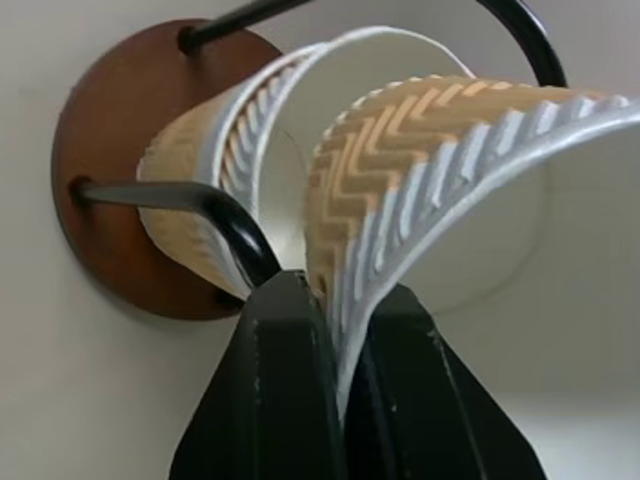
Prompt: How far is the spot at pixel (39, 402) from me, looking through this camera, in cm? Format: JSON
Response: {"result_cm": 24.1}

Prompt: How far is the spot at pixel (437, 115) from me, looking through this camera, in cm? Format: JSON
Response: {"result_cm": 9.1}

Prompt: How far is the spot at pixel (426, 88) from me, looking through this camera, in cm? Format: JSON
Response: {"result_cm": 10.5}

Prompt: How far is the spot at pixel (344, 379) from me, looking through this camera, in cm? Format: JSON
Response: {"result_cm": 7.2}

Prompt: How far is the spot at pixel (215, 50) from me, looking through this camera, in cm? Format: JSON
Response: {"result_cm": 25.8}

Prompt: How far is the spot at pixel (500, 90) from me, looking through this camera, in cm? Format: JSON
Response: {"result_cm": 9.4}

